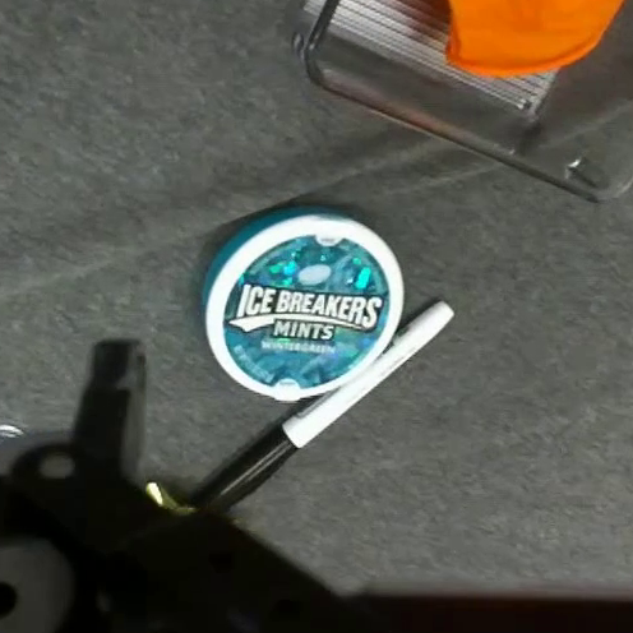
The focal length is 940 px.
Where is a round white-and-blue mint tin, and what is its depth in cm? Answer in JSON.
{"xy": [305, 282], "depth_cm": 35.6}
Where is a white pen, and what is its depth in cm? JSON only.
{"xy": [243, 474], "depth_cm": 40.5}
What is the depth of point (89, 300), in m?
0.36
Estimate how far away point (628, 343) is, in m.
0.43
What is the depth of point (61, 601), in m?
0.12
